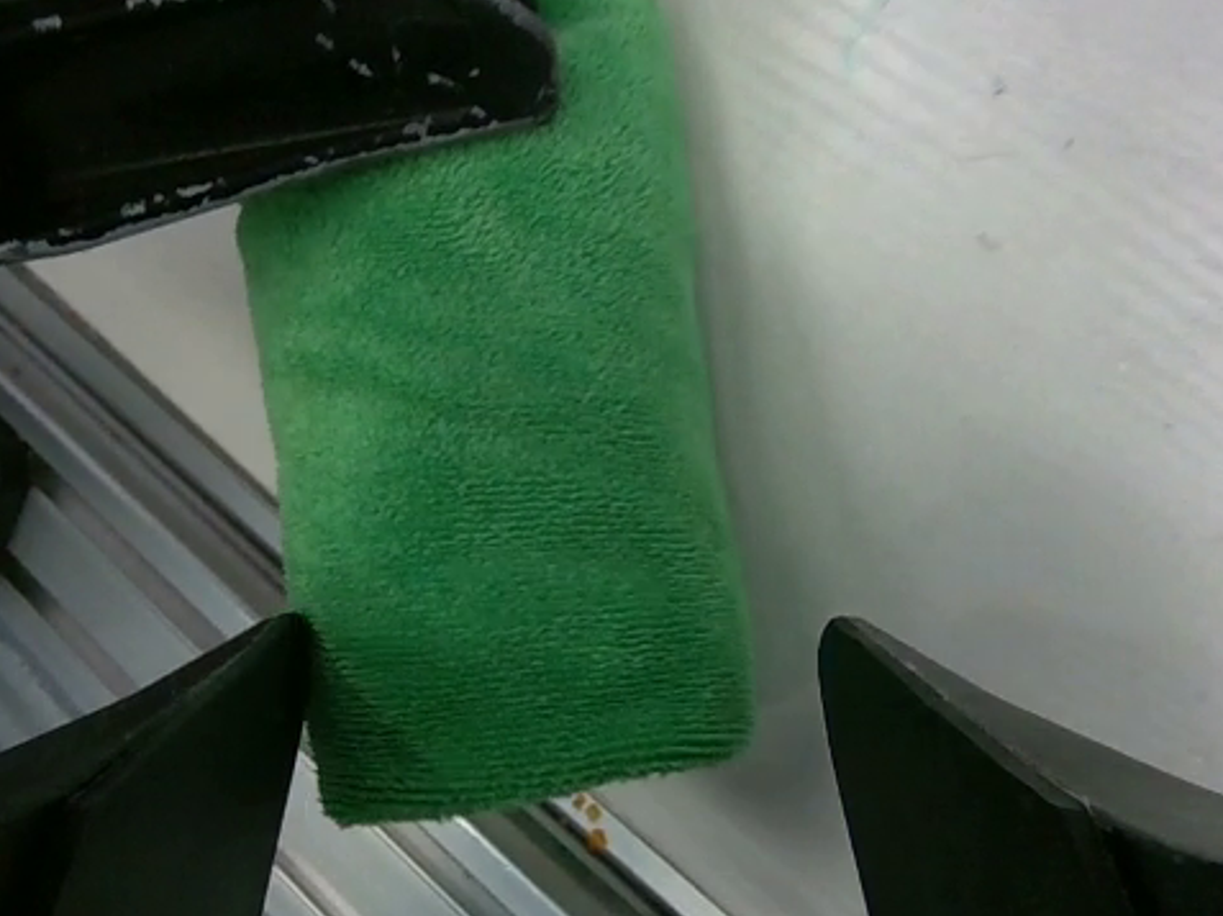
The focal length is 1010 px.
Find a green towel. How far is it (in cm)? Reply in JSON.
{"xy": [508, 542], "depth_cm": 13.7}
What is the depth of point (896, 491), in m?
0.171
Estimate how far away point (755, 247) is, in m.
0.178
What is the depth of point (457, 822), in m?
0.215
